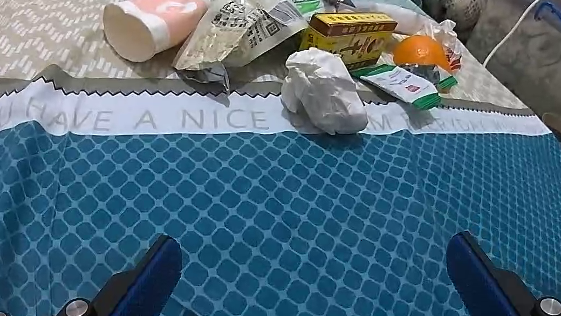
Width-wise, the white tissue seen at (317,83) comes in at 0.054 meters.
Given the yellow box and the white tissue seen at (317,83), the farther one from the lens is the yellow box.
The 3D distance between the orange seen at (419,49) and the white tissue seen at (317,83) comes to 0.214 meters.
